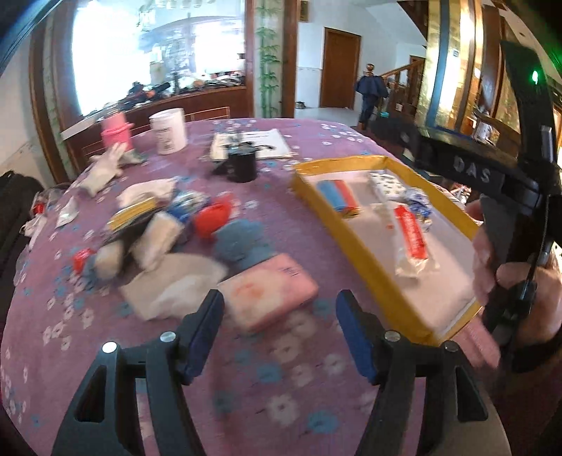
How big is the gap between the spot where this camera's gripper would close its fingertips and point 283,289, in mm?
63

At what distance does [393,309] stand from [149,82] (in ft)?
5.06

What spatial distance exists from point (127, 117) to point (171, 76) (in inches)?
14.07

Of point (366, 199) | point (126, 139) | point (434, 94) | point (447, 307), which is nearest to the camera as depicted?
point (447, 307)

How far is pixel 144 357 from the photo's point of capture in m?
0.06

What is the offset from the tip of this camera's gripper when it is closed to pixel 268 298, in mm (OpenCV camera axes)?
(-10, 20, 54)

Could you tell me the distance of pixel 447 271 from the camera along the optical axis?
0.750 feet

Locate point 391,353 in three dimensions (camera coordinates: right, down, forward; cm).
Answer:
(4.1, 4.3, 6.3)

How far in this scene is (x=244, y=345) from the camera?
174mm

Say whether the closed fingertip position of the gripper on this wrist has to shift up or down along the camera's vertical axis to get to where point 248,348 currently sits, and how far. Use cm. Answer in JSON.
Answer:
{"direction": "down", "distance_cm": 6.5}

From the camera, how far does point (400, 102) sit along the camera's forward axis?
270.3 cm

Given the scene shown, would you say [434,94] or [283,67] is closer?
[283,67]

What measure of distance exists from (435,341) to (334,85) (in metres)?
5.30

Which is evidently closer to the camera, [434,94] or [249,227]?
[249,227]

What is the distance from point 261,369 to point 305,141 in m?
0.53

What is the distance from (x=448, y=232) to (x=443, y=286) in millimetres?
122

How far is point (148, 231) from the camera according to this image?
0.737ft

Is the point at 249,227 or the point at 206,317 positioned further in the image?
the point at 249,227

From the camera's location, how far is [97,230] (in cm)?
27.2

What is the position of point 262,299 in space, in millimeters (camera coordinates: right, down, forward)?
(-16, 55, 183)

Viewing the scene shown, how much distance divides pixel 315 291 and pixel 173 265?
6.17 inches

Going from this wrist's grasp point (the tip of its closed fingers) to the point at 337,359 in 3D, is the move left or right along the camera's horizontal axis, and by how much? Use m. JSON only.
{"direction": "right", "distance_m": 0.051}

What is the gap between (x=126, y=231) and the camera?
8.29 inches

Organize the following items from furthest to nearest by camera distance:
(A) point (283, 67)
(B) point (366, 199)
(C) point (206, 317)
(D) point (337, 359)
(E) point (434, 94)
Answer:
(E) point (434, 94) > (A) point (283, 67) > (B) point (366, 199) > (D) point (337, 359) > (C) point (206, 317)

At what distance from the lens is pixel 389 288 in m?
0.18

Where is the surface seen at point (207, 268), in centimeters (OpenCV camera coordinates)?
(-7.6, 3.3, 21.7)

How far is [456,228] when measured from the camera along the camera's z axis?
28.1 cm
